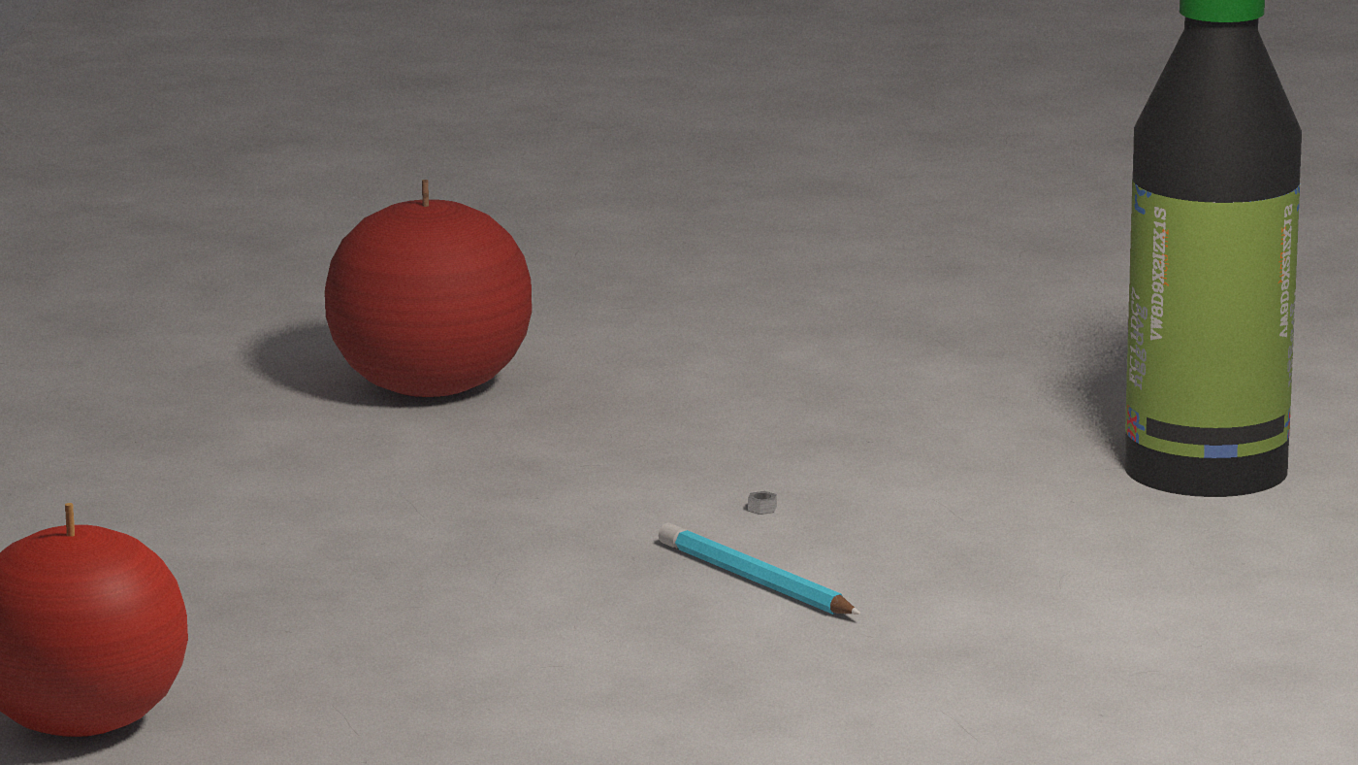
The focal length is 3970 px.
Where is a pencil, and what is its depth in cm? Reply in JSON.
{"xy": [756, 570], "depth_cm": 135.2}
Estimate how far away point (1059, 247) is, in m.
1.731
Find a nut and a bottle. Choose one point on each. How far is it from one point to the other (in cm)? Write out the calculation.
Nut: pixel (761, 502), depth ≈ 141.7 cm
Bottle: pixel (1212, 263), depth ≈ 140.4 cm
Offset in the image plane ≈ 18.1 cm
Depth offset = 141.7 - 140.4 = 1.3 cm
Straight-line distance = √(offset in the image plane² + depth offset²) = √(18.1² + 1.3²) = 18.1 cm
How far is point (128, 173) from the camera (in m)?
1.860
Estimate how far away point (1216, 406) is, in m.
1.420
